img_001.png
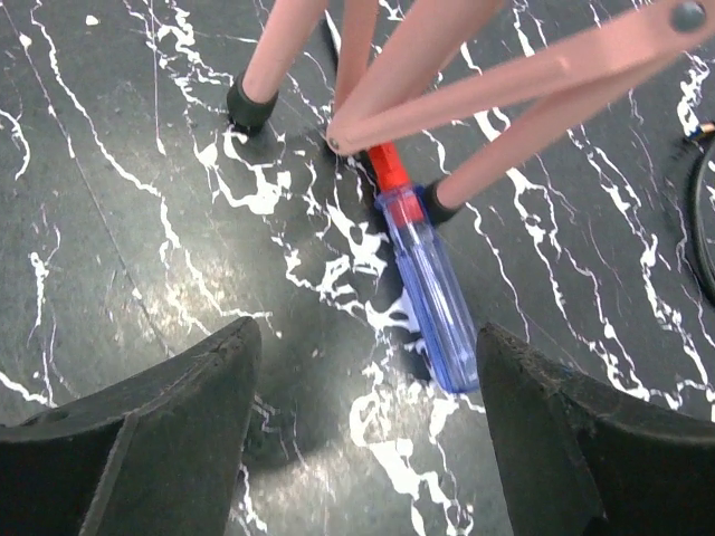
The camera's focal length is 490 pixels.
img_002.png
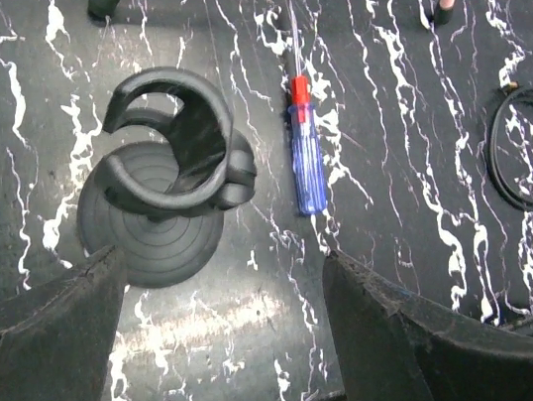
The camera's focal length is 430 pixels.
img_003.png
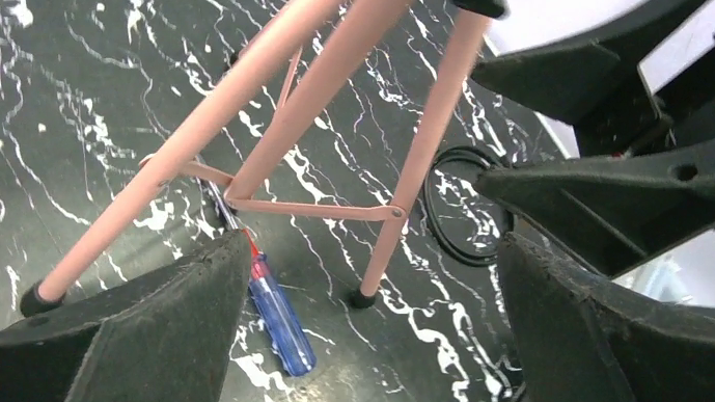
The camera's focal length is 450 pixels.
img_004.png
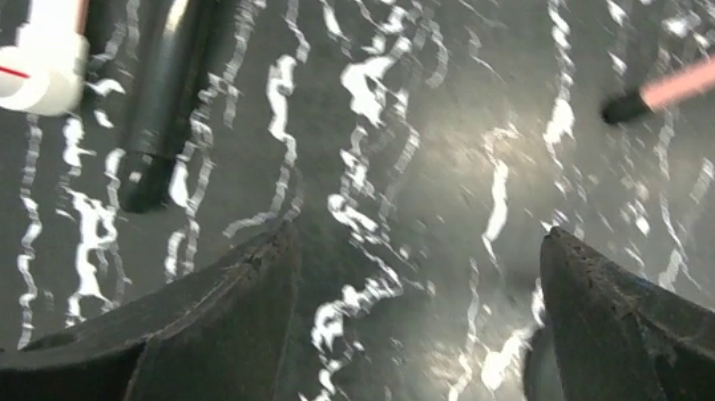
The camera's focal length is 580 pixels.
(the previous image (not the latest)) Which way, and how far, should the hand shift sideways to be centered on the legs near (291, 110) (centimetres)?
4.6 cm to the left
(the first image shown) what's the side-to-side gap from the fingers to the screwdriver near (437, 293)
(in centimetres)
3.0 cm to the right
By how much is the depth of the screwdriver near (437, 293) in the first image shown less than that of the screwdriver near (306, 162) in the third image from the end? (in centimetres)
15.7 cm
